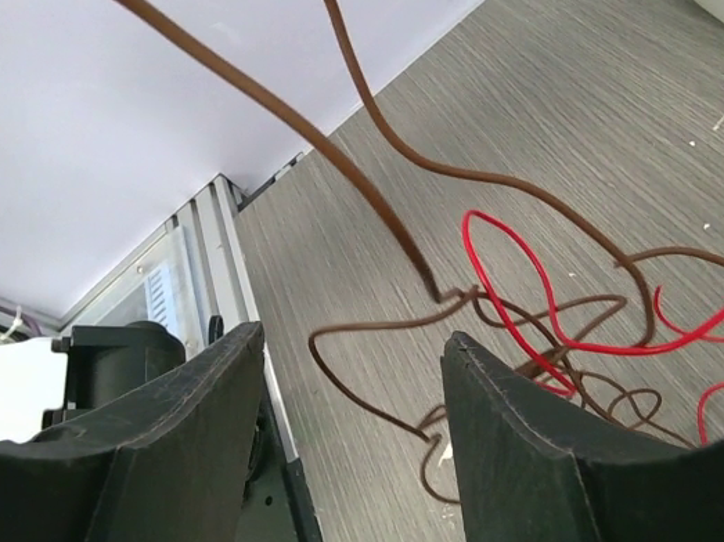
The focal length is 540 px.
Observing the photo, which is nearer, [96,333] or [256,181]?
[96,333]

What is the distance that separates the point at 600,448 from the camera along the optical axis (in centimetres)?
7.1

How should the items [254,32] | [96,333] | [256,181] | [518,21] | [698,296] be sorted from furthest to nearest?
1. [256,181]
2. [254,32]
3. [518,21]
4. [96,333]
5. [698,296]

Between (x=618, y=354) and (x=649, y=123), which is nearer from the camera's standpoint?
(x=618, y=354)

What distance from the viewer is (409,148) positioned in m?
0.440

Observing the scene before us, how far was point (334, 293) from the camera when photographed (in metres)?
0.421

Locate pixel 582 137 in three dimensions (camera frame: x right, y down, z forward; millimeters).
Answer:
(144, -88, 354)

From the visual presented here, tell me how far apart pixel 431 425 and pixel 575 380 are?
0.090 m

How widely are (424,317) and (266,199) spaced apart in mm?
234

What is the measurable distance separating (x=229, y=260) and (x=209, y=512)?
0.429 metres

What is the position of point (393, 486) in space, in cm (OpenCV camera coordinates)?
(1.9, 12.9, 32.4)

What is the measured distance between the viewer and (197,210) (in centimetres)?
58.9

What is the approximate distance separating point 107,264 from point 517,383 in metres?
0.622

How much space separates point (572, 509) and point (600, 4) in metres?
0.427

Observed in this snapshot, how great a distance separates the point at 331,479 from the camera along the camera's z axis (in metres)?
0.350

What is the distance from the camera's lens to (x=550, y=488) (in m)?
0.069

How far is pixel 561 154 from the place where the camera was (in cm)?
35.8

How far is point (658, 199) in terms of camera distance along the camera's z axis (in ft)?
1.010

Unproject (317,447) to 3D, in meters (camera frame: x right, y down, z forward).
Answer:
(-0.030, 0.120, 0.367)

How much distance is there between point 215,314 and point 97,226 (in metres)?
0.234

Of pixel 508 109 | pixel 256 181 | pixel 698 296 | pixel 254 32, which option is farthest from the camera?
pixel 256 181

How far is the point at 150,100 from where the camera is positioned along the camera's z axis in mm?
514

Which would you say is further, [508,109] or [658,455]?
[508,109]
